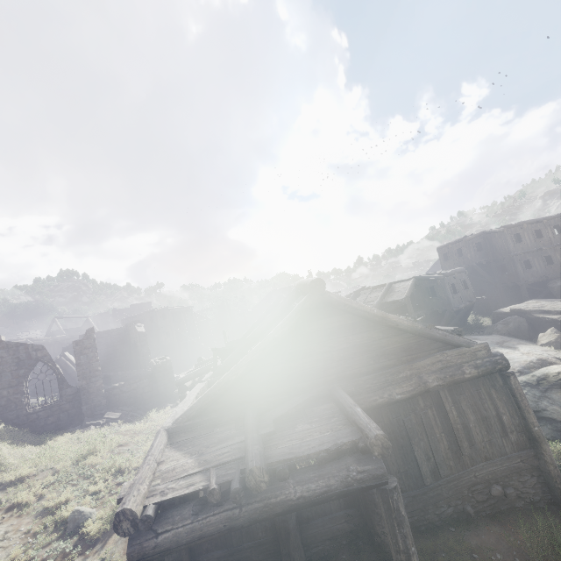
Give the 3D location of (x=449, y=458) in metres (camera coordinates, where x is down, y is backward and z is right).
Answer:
(4.60, -7.23, 4.35)

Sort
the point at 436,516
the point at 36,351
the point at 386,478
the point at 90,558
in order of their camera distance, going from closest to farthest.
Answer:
the point at 386,478
the point at 436,516
the point at 90,558
the point at 36,351

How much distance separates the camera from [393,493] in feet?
16.3

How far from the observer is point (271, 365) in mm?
7340

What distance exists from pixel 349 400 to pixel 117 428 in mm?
16792

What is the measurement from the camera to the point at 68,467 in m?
12.1

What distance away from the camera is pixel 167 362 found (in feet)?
72.7

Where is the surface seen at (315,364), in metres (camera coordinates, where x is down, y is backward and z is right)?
(2.23, -7.46, 0.92)

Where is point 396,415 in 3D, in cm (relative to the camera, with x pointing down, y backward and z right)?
(354, -738, 306)

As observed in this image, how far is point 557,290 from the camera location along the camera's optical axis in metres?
25.0

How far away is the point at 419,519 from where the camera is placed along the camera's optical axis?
692 centimetres

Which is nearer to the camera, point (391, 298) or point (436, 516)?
point (436, 516)

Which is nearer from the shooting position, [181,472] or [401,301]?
[181,472]

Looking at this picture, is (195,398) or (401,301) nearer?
(195,398)

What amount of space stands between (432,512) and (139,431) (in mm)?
15041

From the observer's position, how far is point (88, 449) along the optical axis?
14156 millimetres

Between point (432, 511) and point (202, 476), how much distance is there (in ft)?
19.3

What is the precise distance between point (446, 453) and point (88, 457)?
14636 millimetres

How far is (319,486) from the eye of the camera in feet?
16.1

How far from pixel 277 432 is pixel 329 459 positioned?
1348 millimetres

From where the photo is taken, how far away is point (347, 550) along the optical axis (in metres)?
6.61

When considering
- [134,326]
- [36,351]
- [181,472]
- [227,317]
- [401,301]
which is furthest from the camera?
[227,317]

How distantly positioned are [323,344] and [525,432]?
5.88 meters
